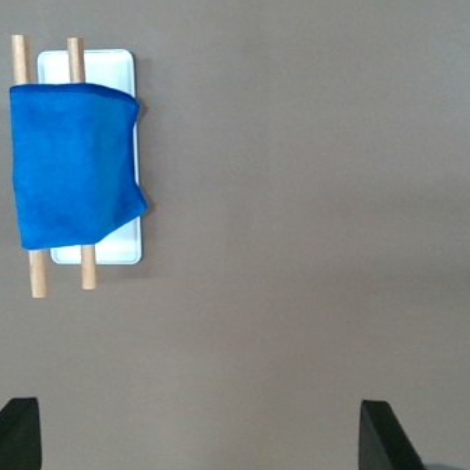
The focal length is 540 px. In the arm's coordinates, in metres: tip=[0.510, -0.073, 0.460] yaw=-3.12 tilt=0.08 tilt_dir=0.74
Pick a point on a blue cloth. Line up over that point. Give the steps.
Blue cloth: pixel (79, 193)
Spot straight below the gripper: (248, 226)
Offset right in the image ≈ -0.156 m
Offset up in the image ≈ 0.049 m
Image right, in the arm's axes = (cos(yaw), sin(yaw)) = (cos(-3.12), sin(-3.12)) = (-1.000, -0.022)
Image up, in the arm's axes = (-sin(yaw), cos(yaw)) = (0.022, -1.000)
Move = offset right * image right + offset up * image up = -0.156 * (-1.000, -0.022) + 0.049 * (0.022, -1.000) = (0.157, -0.046) m
New position = tip + move = (0.510, -0.073) + (0.157, -0.046) = (0.667, -0.119) m
Length of the move = sqrt(0.157^2 + (-0.046)^2) = 0.164 m
Already lined up (within 0.02 m)? 0.164 >= 0.02, so no
